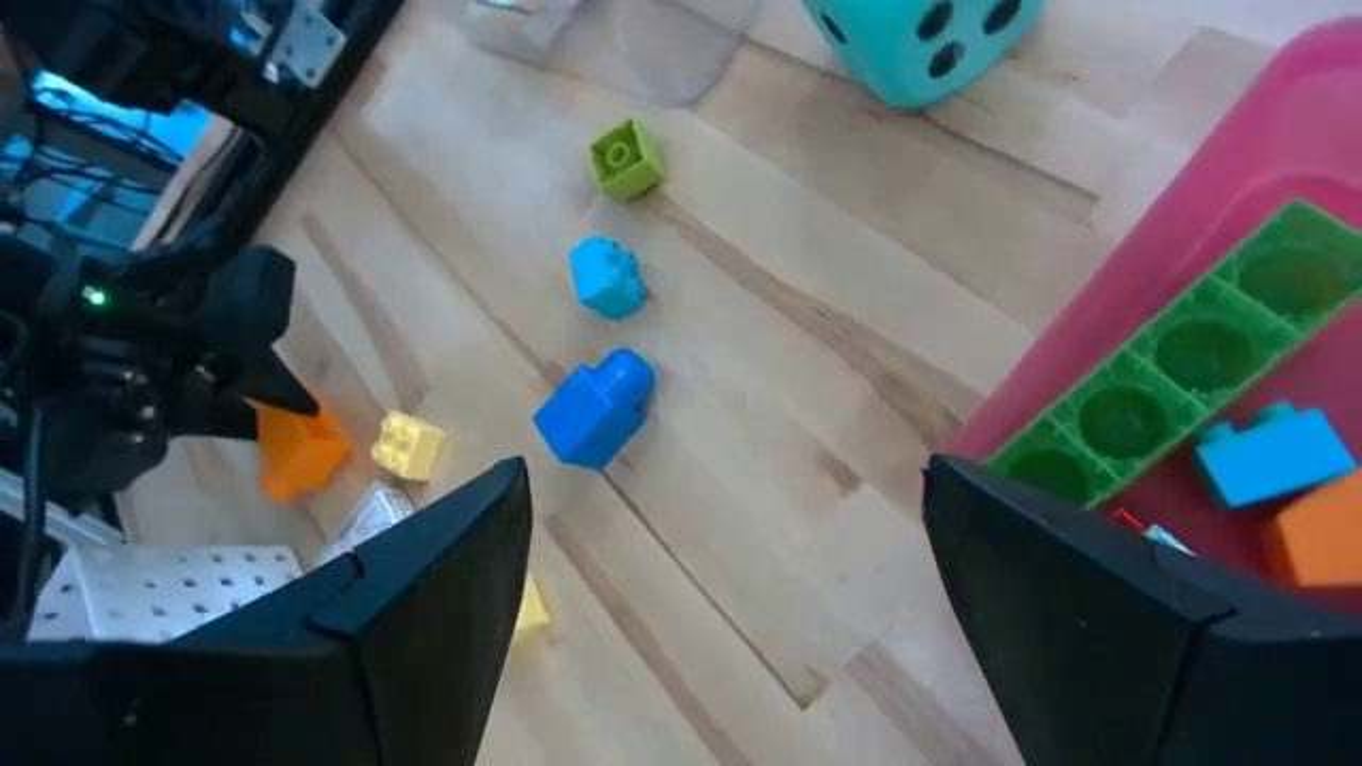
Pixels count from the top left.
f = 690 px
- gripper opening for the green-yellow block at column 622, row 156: 4.0 cm
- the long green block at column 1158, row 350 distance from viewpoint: 22.1 cm
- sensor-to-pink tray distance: 24.3 cm
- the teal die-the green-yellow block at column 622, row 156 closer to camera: the teal die
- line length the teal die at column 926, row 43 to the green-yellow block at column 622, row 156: 16.7 cm
